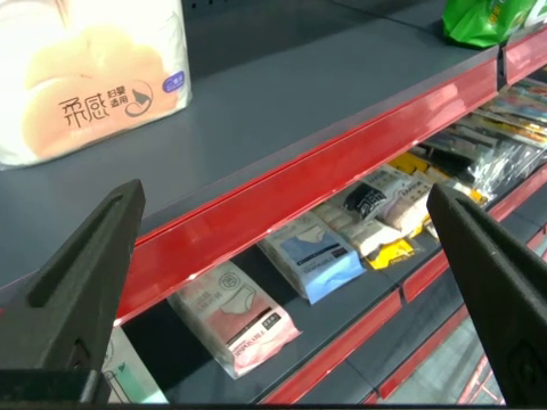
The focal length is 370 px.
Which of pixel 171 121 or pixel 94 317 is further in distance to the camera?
pixel 171 121

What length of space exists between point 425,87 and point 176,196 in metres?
0.243

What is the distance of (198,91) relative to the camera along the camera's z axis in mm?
334

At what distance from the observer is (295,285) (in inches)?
25.74

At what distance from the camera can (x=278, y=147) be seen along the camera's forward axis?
266 mm

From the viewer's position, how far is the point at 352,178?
30.5 centimetres

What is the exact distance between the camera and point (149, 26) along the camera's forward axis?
25.2 cm

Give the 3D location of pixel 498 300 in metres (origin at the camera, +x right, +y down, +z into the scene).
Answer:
(0.056, 0.024, 0.096)

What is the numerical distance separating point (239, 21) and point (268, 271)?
413mm

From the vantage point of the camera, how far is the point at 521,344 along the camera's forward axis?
0.287ft

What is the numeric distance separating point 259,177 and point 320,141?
0.058 metres

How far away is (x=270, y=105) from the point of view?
311mm

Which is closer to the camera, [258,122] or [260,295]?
[258,122]

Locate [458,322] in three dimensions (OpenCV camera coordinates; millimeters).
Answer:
(505, 322, 1041)

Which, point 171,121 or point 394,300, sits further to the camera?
point 394,300

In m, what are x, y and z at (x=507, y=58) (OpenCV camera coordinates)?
(0.244, -0.153, 0.403)

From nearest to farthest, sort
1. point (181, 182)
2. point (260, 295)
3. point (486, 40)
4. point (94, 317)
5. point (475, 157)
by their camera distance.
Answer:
point (94, 317) → point (181, 182) → point (486, 40) → point (260, 295) → point (475, 157)

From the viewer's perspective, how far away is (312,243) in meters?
0.684

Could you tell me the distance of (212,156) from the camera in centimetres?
25.9

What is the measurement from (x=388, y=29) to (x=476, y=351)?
988 millimetres

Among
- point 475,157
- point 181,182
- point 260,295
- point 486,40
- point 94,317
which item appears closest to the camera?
point 94,317

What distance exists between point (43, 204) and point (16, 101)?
0.065 metres

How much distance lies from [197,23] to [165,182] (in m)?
0.323
